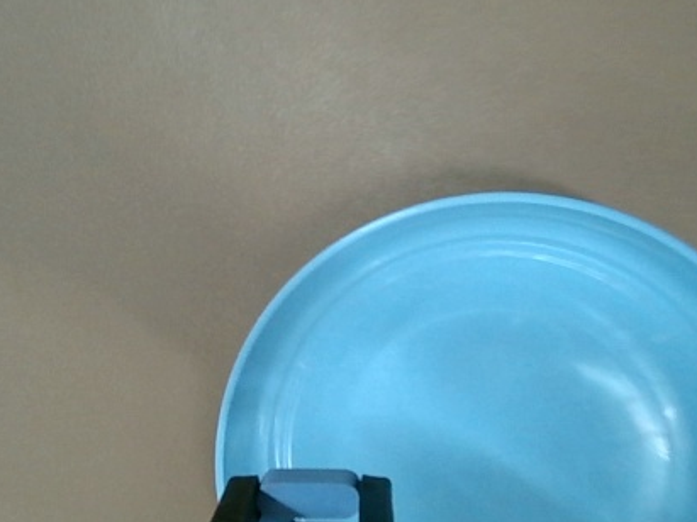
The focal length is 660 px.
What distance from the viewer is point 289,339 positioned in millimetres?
236

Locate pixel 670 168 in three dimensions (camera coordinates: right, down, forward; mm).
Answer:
(110, -31, 224)

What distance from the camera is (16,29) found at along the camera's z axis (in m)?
0.268

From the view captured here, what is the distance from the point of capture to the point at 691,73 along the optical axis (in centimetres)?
22.1

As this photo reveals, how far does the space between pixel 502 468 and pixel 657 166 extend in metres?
0.118

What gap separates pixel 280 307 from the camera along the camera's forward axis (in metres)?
0.226

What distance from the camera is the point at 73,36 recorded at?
0.263 m

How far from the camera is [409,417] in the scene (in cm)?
23.9

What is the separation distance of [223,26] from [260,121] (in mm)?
38

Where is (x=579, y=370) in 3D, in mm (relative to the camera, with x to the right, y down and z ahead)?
(80, 38, 225)

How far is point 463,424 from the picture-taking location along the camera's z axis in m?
0.235

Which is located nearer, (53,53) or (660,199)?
(660,199)

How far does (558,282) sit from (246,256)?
4.56 inches

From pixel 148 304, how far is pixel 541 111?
6.58 inches

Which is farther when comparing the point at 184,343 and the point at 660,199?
the point at 184,343

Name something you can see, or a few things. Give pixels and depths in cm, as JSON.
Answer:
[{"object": "plate", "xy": [563, 387], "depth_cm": 22.7}]

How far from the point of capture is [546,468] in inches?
9.07
